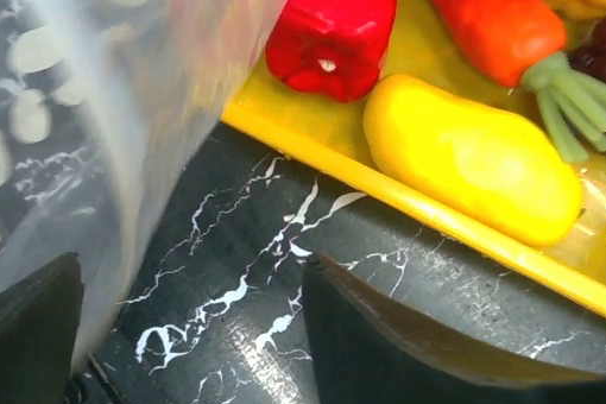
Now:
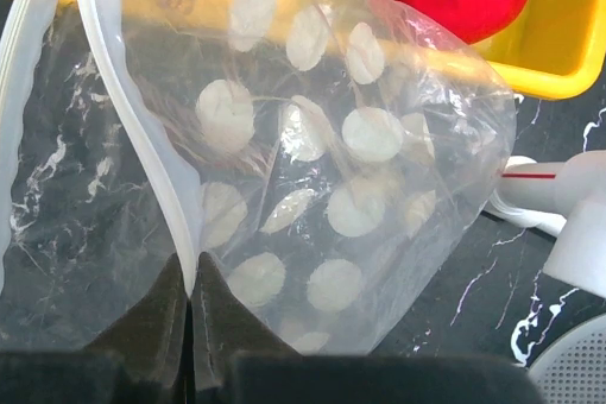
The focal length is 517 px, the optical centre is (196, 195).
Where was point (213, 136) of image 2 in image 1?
out of view
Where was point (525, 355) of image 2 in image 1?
out of view
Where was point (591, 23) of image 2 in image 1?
out of view
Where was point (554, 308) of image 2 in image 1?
out of view
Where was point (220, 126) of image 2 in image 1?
out of view
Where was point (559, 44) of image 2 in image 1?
out of view
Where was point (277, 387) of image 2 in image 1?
on the gripper
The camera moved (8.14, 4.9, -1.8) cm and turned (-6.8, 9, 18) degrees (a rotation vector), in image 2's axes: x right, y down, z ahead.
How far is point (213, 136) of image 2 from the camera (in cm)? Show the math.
Match in image 1: out of view, so can't triangulate
Depth by eye ~ 13.1 cm
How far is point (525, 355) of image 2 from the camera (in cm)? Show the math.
Match in image 1: out of view, so can't triangulate
Depth by eye ~ 34.1 cm
